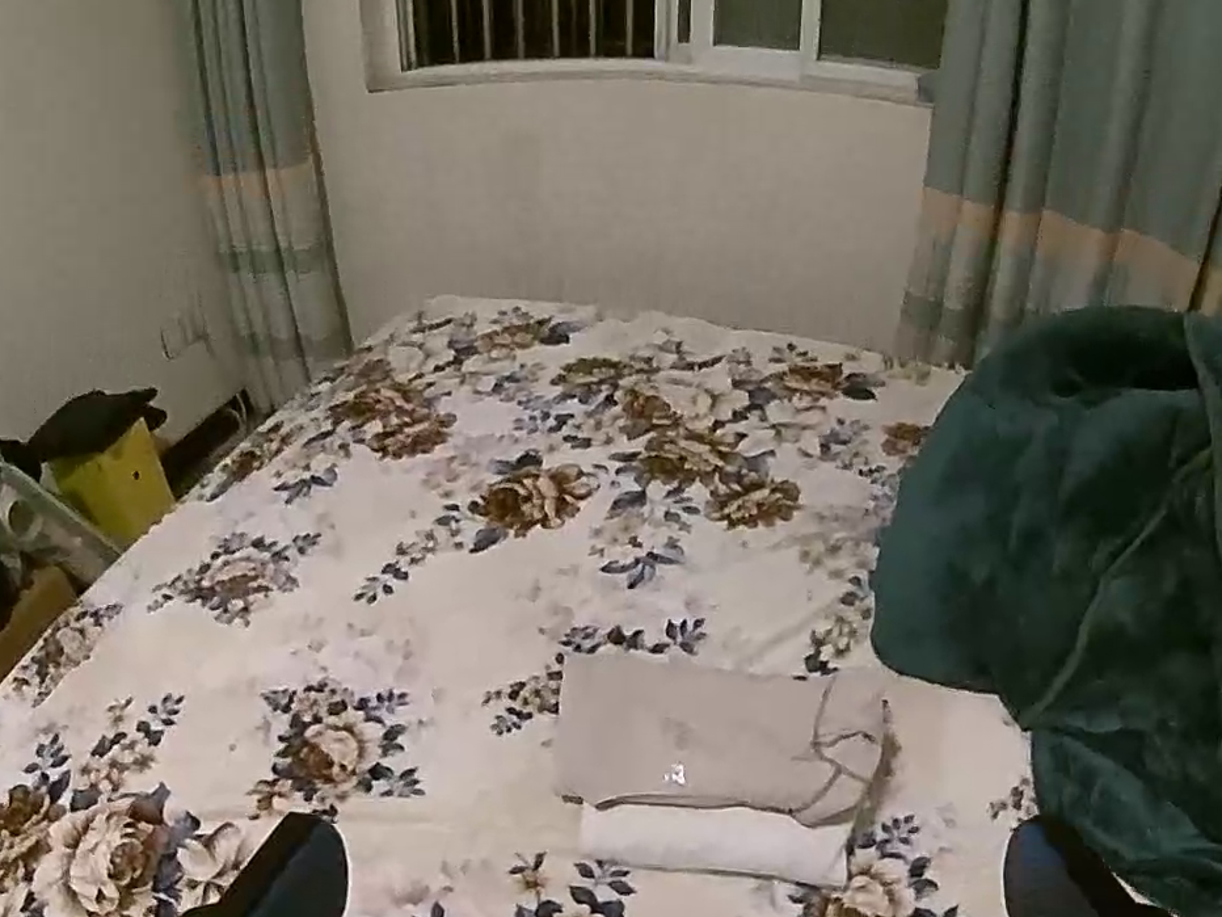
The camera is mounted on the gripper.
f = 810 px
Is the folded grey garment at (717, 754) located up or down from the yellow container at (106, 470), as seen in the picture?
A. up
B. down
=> B
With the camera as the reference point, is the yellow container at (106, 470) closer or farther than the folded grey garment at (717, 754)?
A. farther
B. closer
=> A
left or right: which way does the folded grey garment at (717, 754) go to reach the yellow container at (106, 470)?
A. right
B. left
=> B
